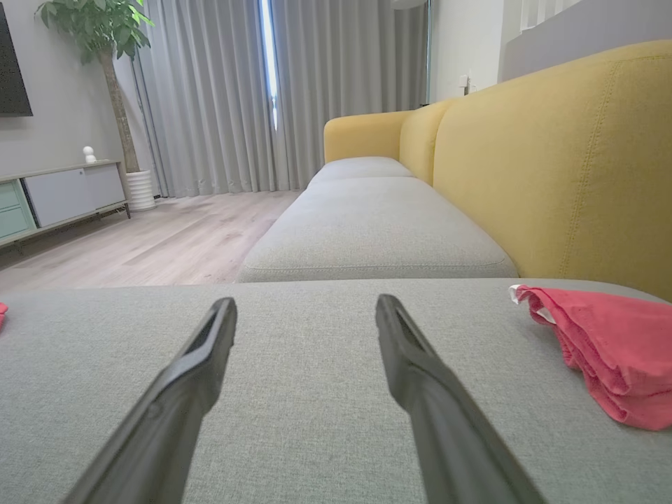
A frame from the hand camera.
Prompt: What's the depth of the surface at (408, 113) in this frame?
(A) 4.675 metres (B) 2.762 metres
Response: B

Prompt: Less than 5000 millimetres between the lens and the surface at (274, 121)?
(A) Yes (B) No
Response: A

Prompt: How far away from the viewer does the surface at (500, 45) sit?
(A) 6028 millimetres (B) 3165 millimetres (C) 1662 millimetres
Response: C

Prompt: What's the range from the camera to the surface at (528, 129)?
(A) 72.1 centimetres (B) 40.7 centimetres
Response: A

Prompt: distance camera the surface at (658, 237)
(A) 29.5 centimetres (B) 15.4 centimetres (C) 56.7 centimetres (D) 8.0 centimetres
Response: C

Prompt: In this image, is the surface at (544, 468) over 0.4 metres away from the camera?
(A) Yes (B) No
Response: B

